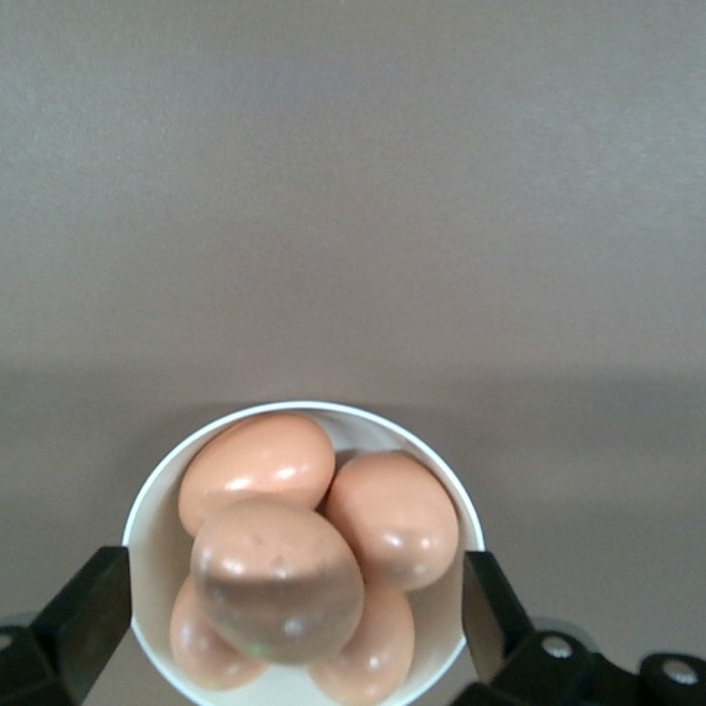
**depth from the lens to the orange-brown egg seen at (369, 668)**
Approximately 18.6cm.

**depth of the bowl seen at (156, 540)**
Approximately 19.9cm.

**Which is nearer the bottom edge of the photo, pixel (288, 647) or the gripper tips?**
Pixel (288, 647) is closer to the bottom edge than the gripper tips.

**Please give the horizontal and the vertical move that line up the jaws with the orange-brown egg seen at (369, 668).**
I'd say 2.1cm to the right and 4.6cm down.

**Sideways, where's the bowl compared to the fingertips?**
It comes to 5.3cm to the left.

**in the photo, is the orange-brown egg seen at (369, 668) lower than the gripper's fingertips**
Yes.

